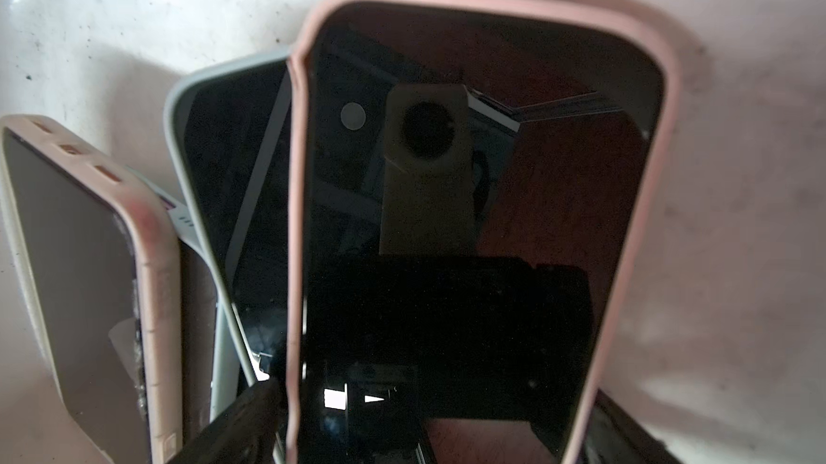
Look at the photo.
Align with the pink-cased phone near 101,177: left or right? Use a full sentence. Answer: The pink-cased phone near 101,177 is positioned to the gripper's left.
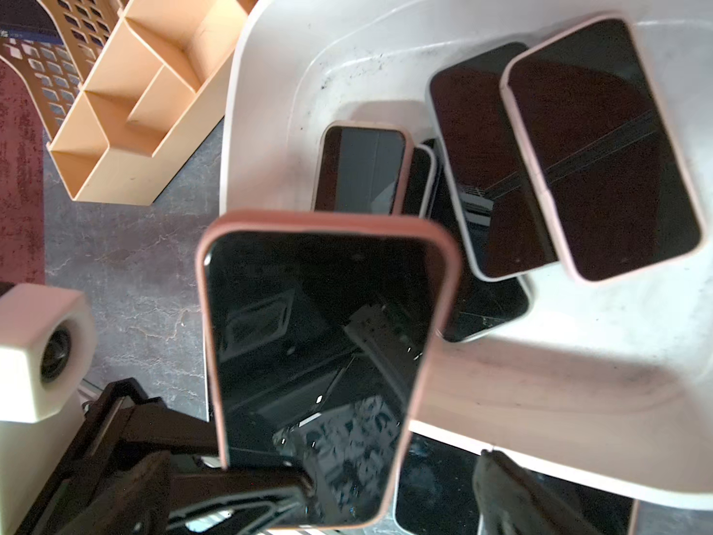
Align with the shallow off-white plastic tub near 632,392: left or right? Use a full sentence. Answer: The shallow off-white plastic tub near 632,392 is positioned to the gripper's right.
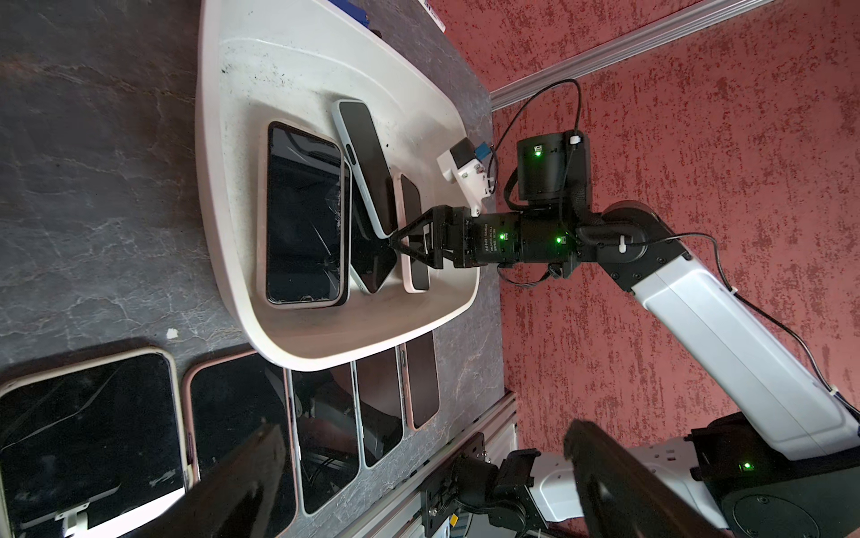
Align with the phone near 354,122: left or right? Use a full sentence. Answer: The phone near 354,122 is positioned to the gripper's left.
